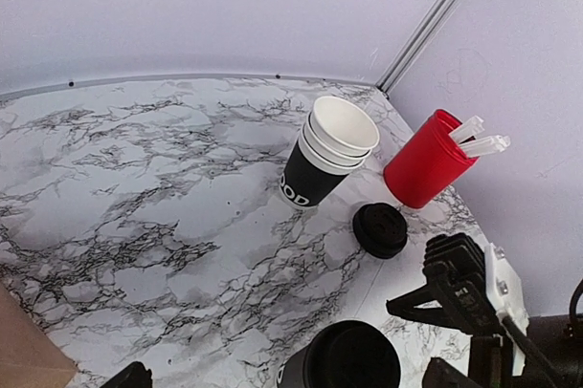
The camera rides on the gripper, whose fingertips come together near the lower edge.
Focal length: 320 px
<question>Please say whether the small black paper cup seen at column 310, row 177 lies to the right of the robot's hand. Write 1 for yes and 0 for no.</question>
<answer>1</answer>
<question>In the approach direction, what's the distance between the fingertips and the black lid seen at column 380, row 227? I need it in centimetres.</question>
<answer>34 centimetres</answer>
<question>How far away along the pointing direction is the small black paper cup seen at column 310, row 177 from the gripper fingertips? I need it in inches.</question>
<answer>12 inches</answer>
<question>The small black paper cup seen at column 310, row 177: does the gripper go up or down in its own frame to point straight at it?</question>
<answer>down</answer>
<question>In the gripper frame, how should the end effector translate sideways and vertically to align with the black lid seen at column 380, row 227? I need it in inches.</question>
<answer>right by 5 inches, down by 5 inches</answer>
